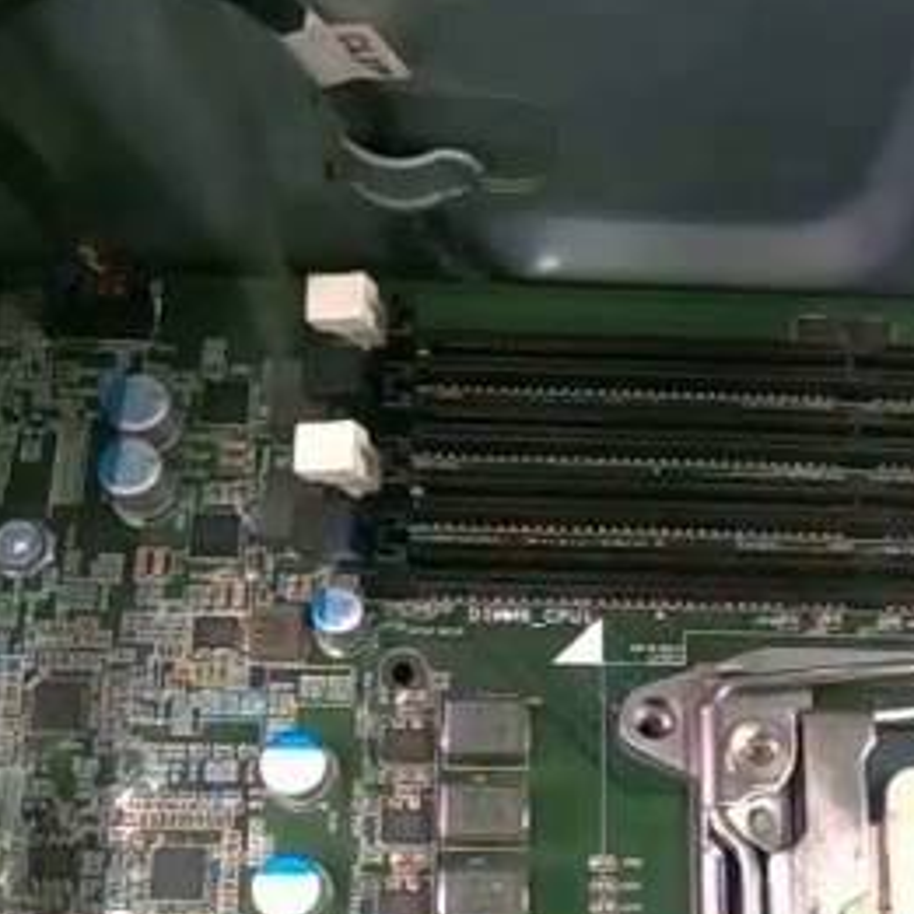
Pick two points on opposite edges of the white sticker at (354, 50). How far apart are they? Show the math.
True size ≈ 1.1 cm
Opposite edges: (292, 50), (393, 50)
Size in pixels = 393 - 292 = 101 px
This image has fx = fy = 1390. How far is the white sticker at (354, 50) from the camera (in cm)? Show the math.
Distance from the camera = focal length × true size / size in pixels = 1390 × 1.1 / 101 = 15.1 cm
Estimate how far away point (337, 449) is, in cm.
16.9
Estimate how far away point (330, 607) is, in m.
0.174
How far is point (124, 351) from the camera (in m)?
0.191
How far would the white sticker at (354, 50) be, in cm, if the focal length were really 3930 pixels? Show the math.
Distance from the camera = focal length × true size / size in pixels = 3930 × 1.1 / 101 = 42.8 cm
